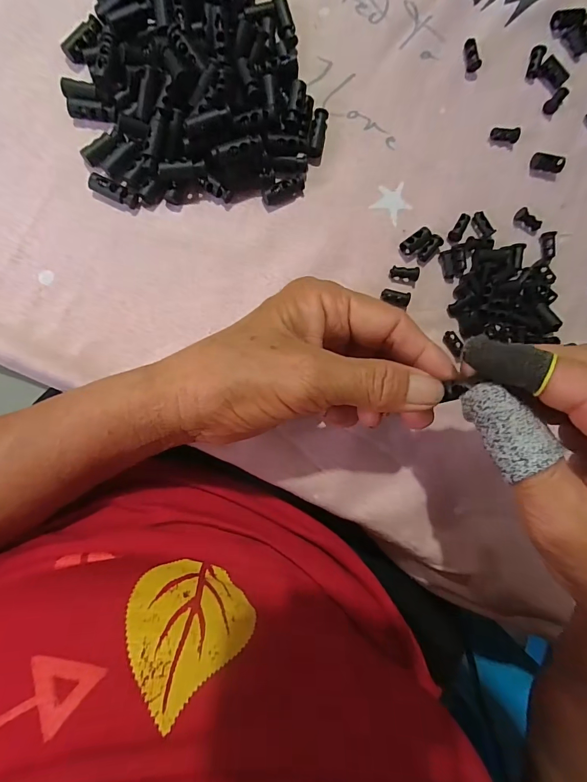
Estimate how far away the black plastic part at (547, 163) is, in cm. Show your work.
Endpoints: (530, 160), (564, 166)
True size ≈ 2.2 cm
Size in the image = √((564 - 530)² + (166 - 160)²) = 35 px
Focal length ≈ 390 px
Depth = focal length · true size / size in the image = 390 · 2.2 / 35 = 24.5 cm
